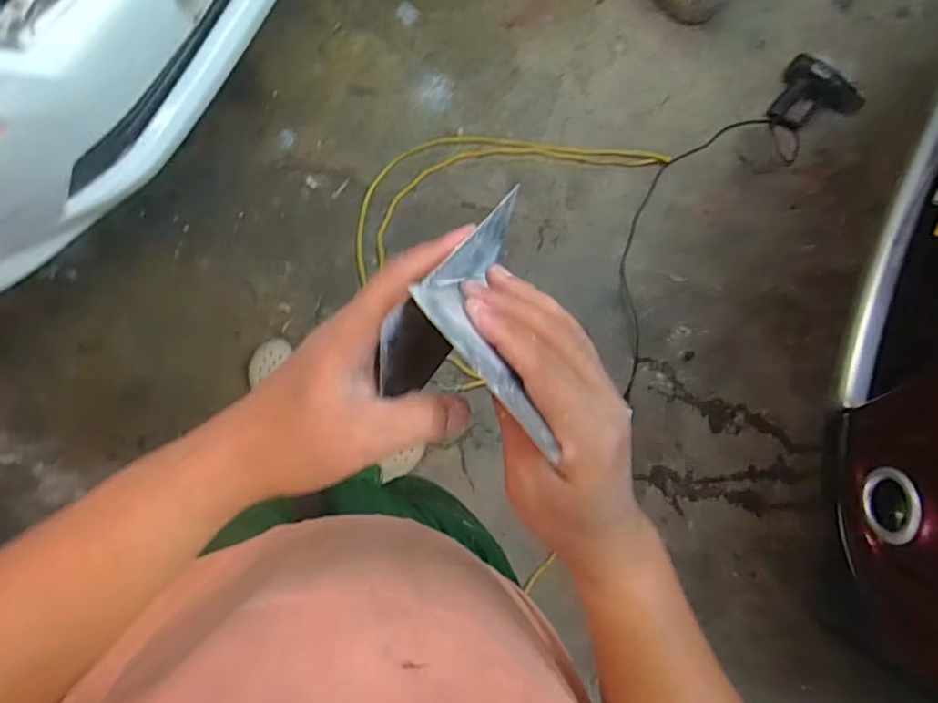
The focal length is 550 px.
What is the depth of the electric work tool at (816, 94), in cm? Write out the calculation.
Opposite edges: (776, 149), (857, 88)
Real size across the view ≈ 28.2 cm
Size in pixels = √((857 − 776)² + (149 − 88)²) = 101 px
Depth = focal length × real size / size in pixels = 550 × 28.2 / 101 = 153.6 cm
